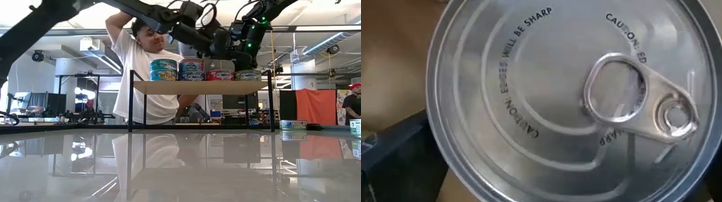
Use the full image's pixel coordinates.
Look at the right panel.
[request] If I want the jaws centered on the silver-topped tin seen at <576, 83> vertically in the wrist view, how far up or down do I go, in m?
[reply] 0.023 meters up
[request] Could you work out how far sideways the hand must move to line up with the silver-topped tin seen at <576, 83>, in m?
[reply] 0.003 meters to the left
